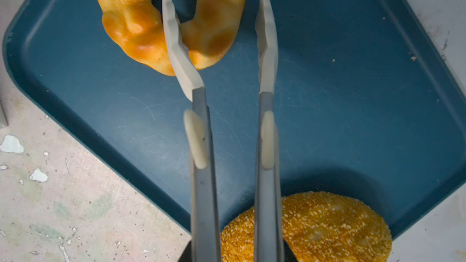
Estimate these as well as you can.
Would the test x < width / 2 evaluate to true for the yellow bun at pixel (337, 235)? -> No.
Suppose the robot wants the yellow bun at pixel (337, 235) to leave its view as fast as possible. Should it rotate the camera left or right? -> Left.
